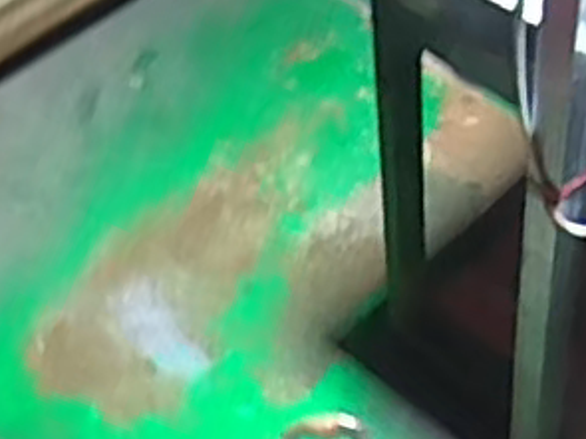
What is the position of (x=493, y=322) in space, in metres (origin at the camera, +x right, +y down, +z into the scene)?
(0.271, 0.140, 1.566)

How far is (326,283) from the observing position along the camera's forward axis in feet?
5.674

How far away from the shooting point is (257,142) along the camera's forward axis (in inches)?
72.41

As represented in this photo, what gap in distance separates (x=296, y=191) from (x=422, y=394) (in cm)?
39.1

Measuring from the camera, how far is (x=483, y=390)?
1.618 meters

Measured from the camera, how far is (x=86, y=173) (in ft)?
6.207

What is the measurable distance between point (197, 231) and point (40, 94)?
16.47 inches

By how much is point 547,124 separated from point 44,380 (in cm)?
92.1

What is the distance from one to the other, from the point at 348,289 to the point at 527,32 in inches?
32.29

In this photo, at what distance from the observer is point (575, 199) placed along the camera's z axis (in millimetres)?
1029

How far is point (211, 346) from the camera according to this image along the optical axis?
1786mm

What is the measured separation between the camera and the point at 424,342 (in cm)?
160.5

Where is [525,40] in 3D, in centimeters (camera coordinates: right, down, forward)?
(19.7, -15.3, 98.0)

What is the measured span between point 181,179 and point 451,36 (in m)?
0.858

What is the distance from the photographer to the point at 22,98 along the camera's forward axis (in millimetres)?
1980

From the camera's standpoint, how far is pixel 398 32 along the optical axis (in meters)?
1.169

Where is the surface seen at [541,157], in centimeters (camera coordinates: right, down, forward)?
(21.3, -5.3, 98.9)
